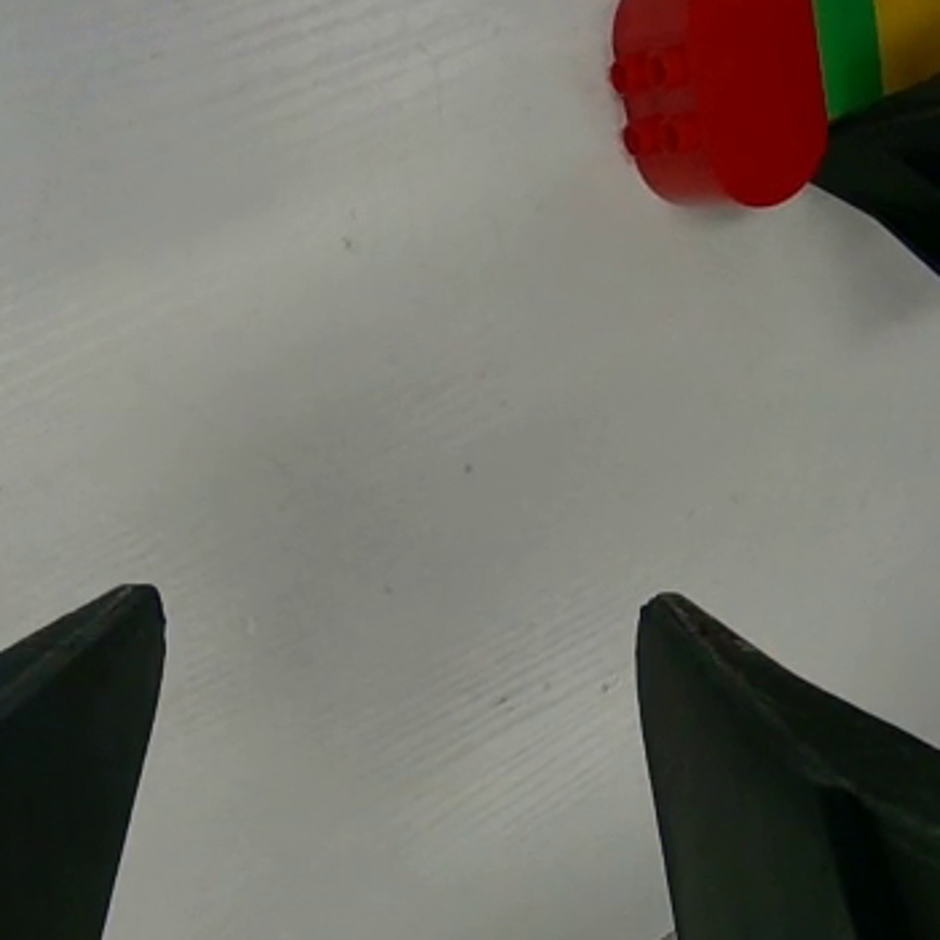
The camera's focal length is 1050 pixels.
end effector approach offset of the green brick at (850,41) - 6.9 in
